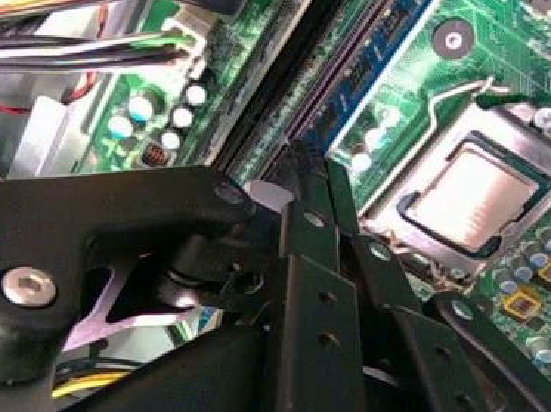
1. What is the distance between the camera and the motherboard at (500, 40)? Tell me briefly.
It's roughly 0.169 m from the lens.
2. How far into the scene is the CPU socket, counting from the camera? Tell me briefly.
Approximately 0.192 m.
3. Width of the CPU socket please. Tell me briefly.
Something like 0.057 m.
